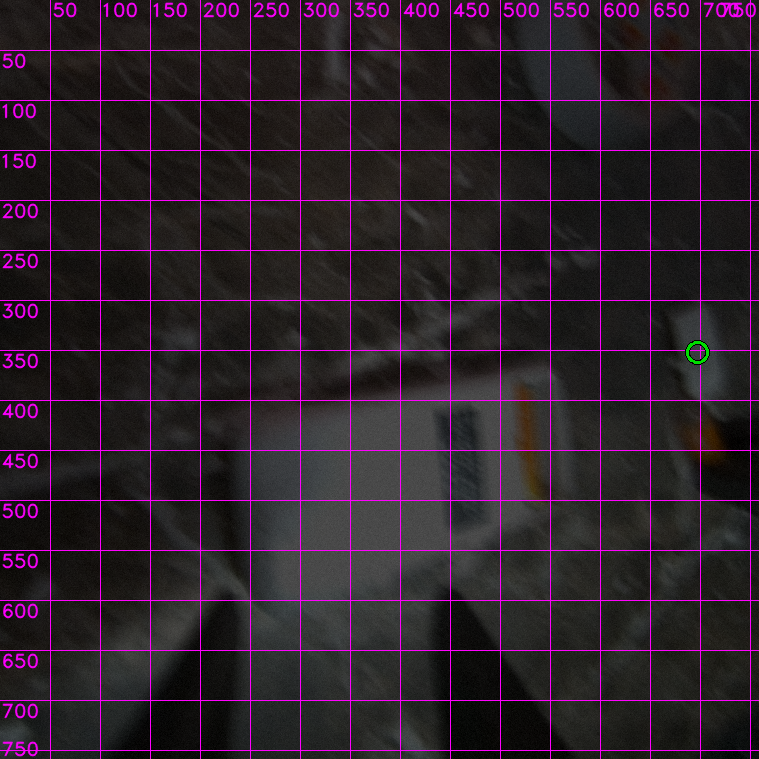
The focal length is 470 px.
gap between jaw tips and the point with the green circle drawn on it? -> 0.260 m
